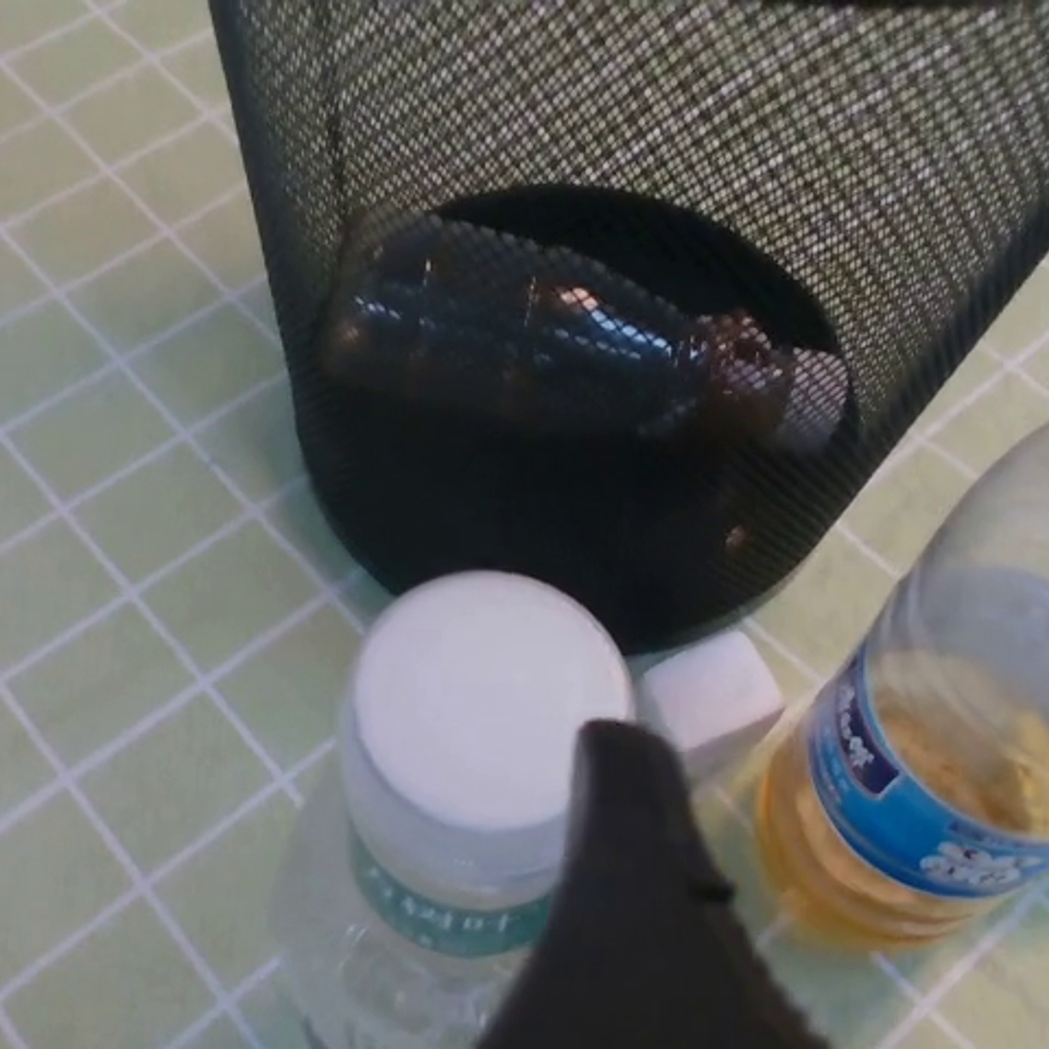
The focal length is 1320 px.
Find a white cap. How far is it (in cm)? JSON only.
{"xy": [481, 676], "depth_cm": 17.8}
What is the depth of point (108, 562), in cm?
42.0
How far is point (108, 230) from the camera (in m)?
0.495
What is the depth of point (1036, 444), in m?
0.238
